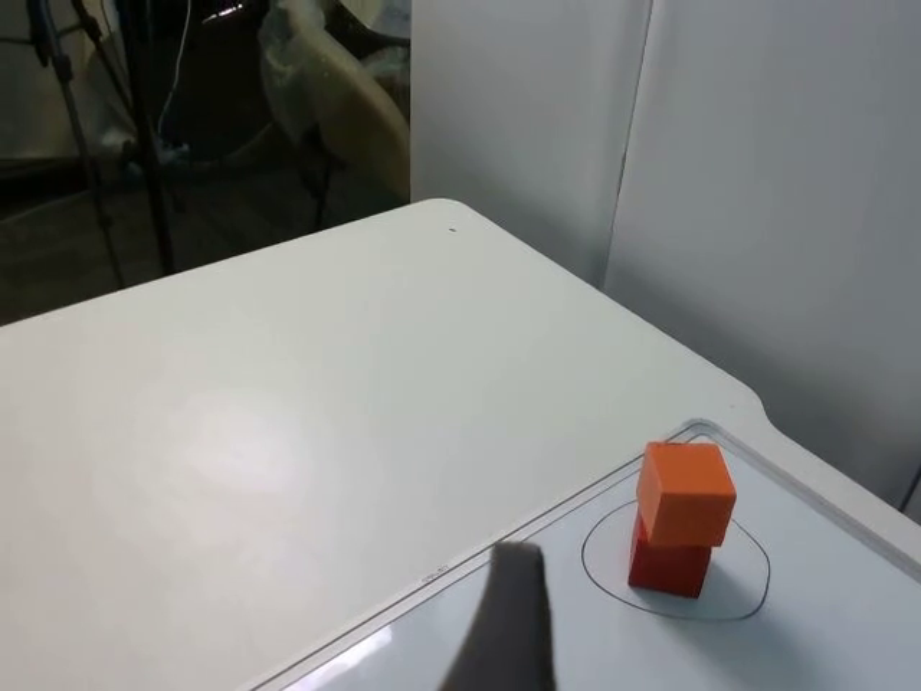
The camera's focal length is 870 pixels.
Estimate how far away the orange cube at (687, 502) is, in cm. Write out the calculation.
Physical size ≈ 6.7 cm
Opposite edges: (687, 444), (687, 544)
Apparent size = 544 − 444 = 100 px
Depth = focal length × physical size / apparent size = 870 × 6.7 / 100 = 58.3 cm
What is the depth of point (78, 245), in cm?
243.1
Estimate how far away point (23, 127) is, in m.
2.401
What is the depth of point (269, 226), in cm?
262.2
